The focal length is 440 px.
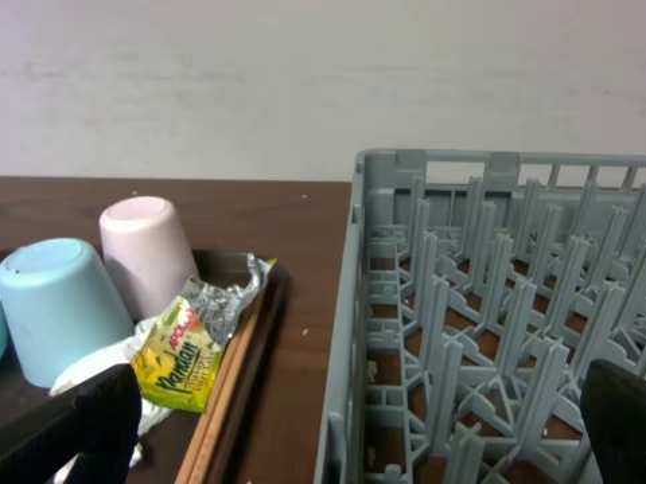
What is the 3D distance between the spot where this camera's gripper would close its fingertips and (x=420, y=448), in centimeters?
17.7

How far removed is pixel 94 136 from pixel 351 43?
14.50 inches

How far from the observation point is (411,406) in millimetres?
274

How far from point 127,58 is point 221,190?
7.70 inches

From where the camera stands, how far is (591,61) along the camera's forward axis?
1.647 feet

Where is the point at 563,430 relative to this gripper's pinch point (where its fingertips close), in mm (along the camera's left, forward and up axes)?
(-138, 157, -80)

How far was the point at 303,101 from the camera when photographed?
565mm

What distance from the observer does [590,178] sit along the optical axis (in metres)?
0.391

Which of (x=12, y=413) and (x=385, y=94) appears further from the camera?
(x=385, y=94)

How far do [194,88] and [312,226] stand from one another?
0.800 feet

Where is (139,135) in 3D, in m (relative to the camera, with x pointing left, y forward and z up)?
(0.246, 0.610, 0.145)

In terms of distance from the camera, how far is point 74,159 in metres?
0.637

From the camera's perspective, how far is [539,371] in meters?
0.217

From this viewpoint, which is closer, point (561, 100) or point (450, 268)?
point (450, 268)

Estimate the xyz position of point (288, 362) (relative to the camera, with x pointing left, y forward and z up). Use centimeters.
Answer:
(2.5, 32.8, -9.0)

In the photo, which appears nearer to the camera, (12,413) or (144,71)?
(12,413)

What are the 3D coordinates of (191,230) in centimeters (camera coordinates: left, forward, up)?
(14.7, 50.9, 1.3)

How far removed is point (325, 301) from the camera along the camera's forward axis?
15.28 inches

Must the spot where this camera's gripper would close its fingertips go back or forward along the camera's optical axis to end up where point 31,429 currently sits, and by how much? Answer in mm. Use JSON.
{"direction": "back", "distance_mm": 23}

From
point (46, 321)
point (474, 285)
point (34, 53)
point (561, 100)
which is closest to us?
point (46, 321)

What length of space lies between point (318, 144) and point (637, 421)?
54.8 centimetres

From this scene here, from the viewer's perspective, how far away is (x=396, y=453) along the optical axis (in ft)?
0.814

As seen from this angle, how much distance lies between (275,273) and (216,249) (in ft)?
0.288

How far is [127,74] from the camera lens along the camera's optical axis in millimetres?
572

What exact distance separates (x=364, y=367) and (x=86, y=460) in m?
0.224

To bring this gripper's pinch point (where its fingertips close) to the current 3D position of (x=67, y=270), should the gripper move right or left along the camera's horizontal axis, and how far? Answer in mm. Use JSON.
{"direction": "left", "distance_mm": 171}

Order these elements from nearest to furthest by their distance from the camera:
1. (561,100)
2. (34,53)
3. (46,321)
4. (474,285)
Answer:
(46,321) < (474,285) < (561,100) < (34,53)
